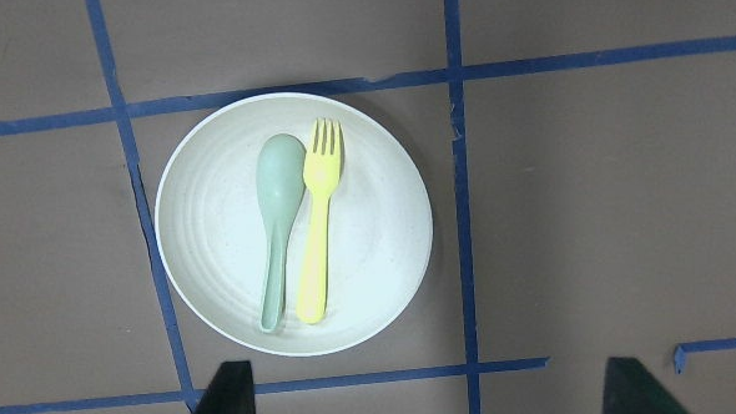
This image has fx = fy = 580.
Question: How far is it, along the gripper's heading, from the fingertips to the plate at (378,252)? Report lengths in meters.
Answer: 0.288 m

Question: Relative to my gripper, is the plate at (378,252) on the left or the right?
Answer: left

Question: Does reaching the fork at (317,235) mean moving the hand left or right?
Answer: left

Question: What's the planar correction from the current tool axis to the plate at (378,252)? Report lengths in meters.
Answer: left by 0.023 m and down by 0.037 m

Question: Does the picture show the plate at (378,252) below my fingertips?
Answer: no

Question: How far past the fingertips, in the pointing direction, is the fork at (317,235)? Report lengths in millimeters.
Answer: 275 mm

